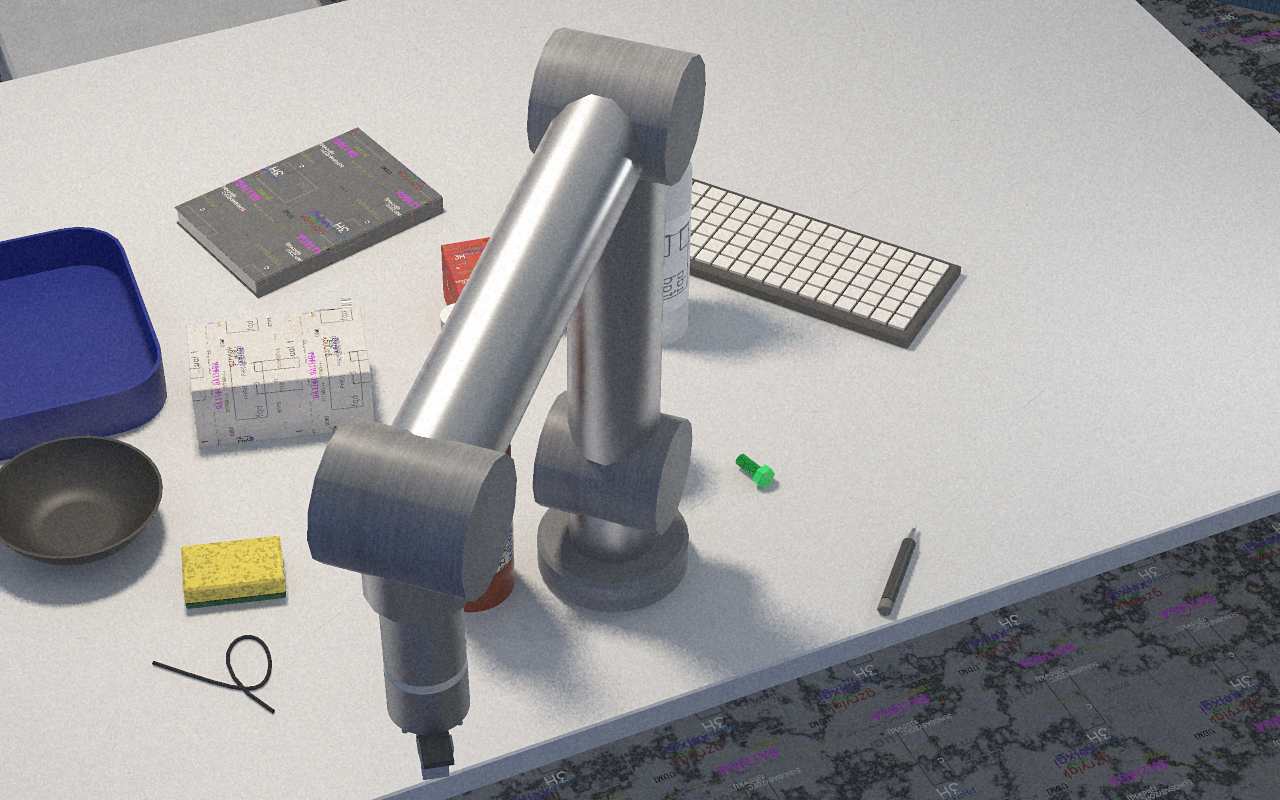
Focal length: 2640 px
Input: Measure the box at pixel 278,376 to the sponge at pixel 233,572, straight line. Use a full sentence.
Output: Measured in 3D, the distance from the box at pixel 278,376 to the sponge at pixel 233,572 is 0.21m.
Input: camera to the sponge at pixel 233,572 distance pls
Use a full sentence.
Output: The sponge at pixel 233,572 has a depth from the camera of 2.27m.
Input: Estimate the camera's range to the box at pixel 278,376. Use a full sentence.
Output: The distance from the camera to the box at pixel 278,376 comes out to 2.39m.
Input: Which one is farther, camera-wise: point 531,713 or point 807,242? Use a full sentence.
Output: Comparing point 531,713 with point 807,242, the object at greater depth is point 807,242.
